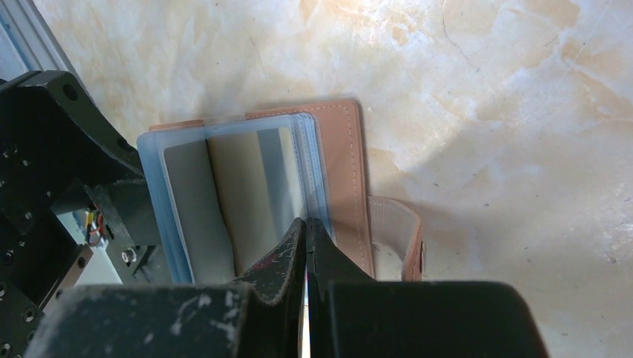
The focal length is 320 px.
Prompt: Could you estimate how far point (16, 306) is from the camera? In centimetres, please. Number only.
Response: 12.6

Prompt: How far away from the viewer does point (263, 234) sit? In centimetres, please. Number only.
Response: 17.4

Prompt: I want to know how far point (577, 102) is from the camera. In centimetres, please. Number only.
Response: 9.1

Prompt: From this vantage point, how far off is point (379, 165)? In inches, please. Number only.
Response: 5.2

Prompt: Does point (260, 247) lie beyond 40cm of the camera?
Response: nope

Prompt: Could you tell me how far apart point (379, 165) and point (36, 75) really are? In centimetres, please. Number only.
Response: 15.9

